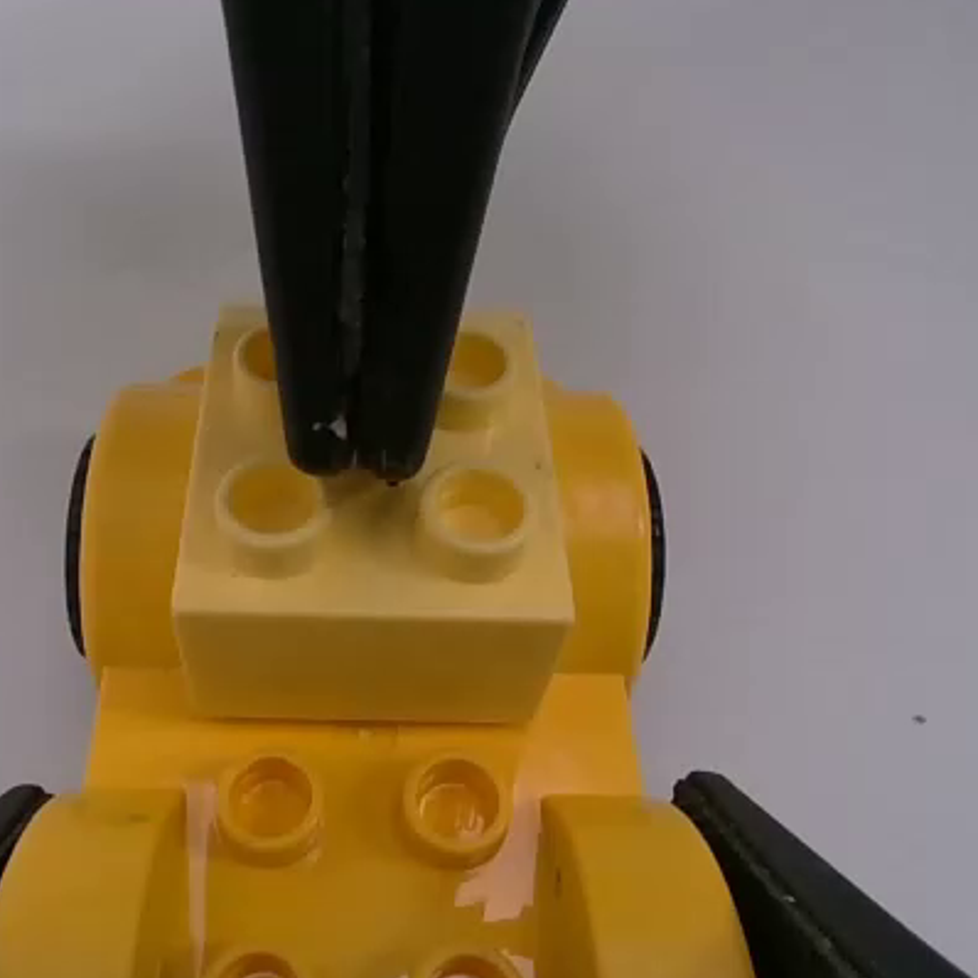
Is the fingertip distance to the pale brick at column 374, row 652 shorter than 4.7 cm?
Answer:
Yes
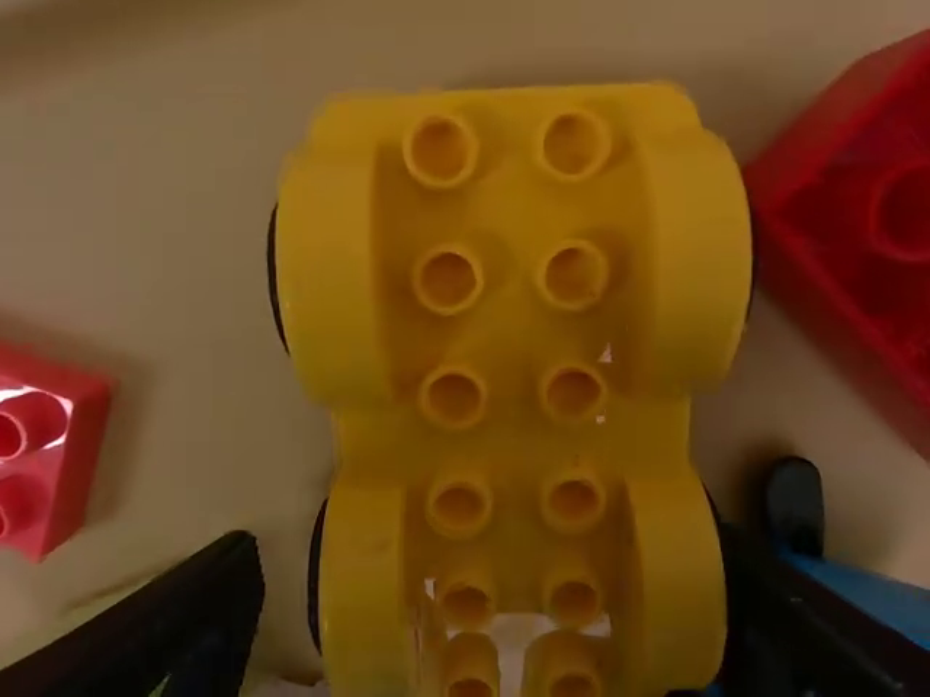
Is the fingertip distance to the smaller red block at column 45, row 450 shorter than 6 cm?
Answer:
No
